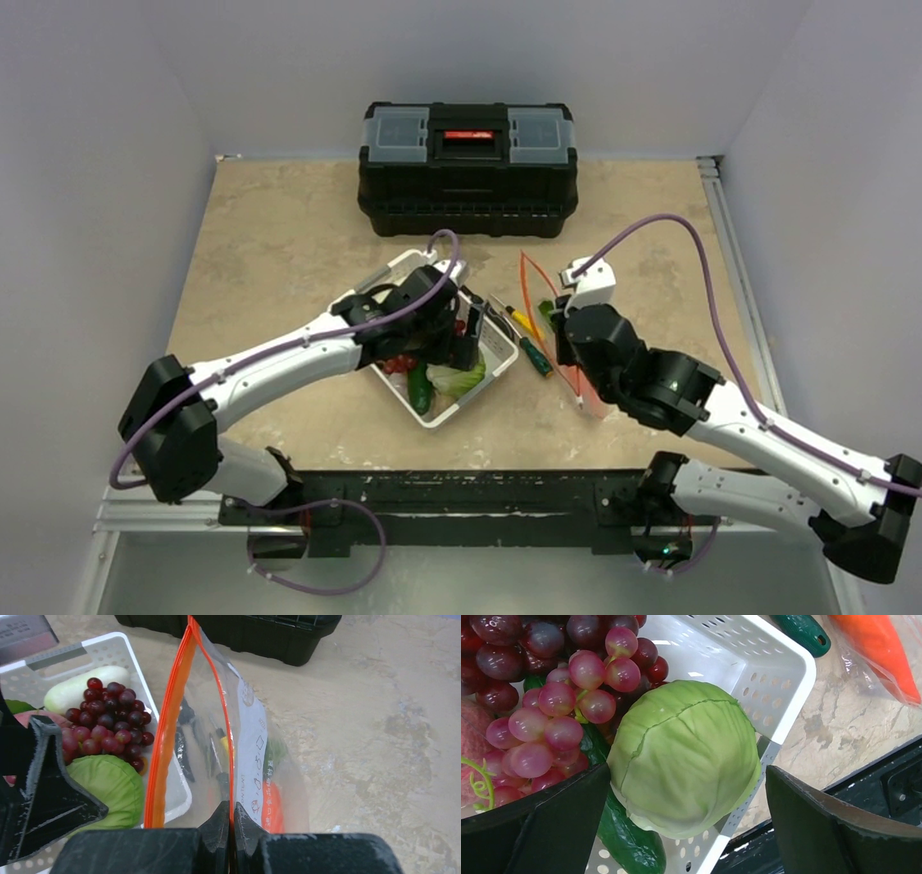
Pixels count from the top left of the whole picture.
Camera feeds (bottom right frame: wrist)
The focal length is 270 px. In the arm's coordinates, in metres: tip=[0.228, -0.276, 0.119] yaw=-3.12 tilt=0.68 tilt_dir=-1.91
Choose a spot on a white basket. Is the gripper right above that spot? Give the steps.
White basket: pixel (744, 643)
Going straight down, the gripper lands at: (686, 769)
Offset right in the image ~ 0.058 m
Offset up in the image ~ 0.072 m
Image right, in the arm's axes = (cos(yaw), sin(yaw)) = (cos(-3.12), sin(-3.12)) = (-1.000, -0.022)
Image up, in the arm's axes = (-sin(yaw), cos(yaw)) = (0.022, -1.000)
Move = offset right * image right + offset up * image up = 0.058 * (-1.000, -0.022) + 0.072 * (0.022, -1.000) = (-0.056, -0.073) m
Goal = tip + move = (0.228, -0.276) + (-0.056, -0.073) = (0.172, -0.349) m
Distance to move = sqrt((-0.056)**2 + (-0.073)**2) = 0.092 m
Lined up (within 0.02 m)? 0.092 >= 0.02, so no
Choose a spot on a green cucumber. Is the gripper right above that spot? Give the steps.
Green cucumber: pixel (626, 837)
Going straight down, the gripper lands at: (686, 769)
Offset right in the image ~ -0.035 m
Offset up in the image ~ -0.057 m
Image right, in the arm's axes = (cos(yaw), sin(yaw)) = (cos(-3.12), sin(-3.12)) = (-1.000, -0.022)
Image up, in the arm's axes = (-sin(yaw), cos(yaw)) = (0.022, -1.000)
Move = offset right * image right + offset up * image up = -0.035 * (-1.000, -0.022) + (-0.057) * (0.022, -1.000) = (0.034, 0.058) m
Goal = tip + move = (0.228, -0.276) + (0.034, 0.058) = (0.262, -0.218) m
Distance to move = sqrt(0.034**2 + 0.058**2) = 0.067 m
Lined up (within 0.02 m)? 0.067 >= 0.02, so no
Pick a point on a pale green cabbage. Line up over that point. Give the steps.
Pale green cabbage: pixel (684, 755)
Going straight down, the gripper lands at: (686, 769)
Offset right in the image ~ -0.005 m
Offset up in the image ~ 0.013 m
Image right, in the arm's axes = (cos(yaw), sin(yaw)) = (cos(-3.12), sin(-3.12)) = (-1.000, -0.022)
Image up, in the arm's axes = (-sin(yaw), cos(yaw)) = (0.022, -1.000)
Move = offset right * image right + offset up * image up = -0.005 * (-1.000, -0.022) + 0.013 * (0.022, -1.000) = (0.005, -0.013) m
Goal = tip + move = (0.228, -0.276) + (0.005, -0.013) = (0.233, -0.289) m
Distance to move = sqrt(0.005**2 + (-0.013)**2) = 0.014 m
Lined up to begin with (within 0.02 m)? 0.014 < 0.02, so yes
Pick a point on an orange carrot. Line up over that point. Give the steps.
Orange carrot: pixel (866, 626)
Going straight down, the gripper lands at: (686, 769)
Offset right in the image ~ 0.203 m
Offset up in the image ~ 0.096 m
Image right, in the arm's axes = (cos(yaw), sin(yaw)) = (cos(-3.12), sin(-3.12)) = (-1.000, -0.022)
Image up, in the arm's axes = (-sin(yaw), cos(yaw)) = (0.022, -1.000)
Move = offset right * image right + offset up * image up = 0.203 * (-1.000, -0.022) + 0.096 * (0.022, -1.000) = (-0.201, -0.100) m
Goal = tip + move = (0.228, -0.276) + (-0.201, -0.100) = (0.027, -0.376) m
Distance to move = sqrt((-0.201)**2 + (-0.100)**2) = 0.225 m
Lined up to begin with (within 0.02 m)? 0.225 >= 0.02, so no
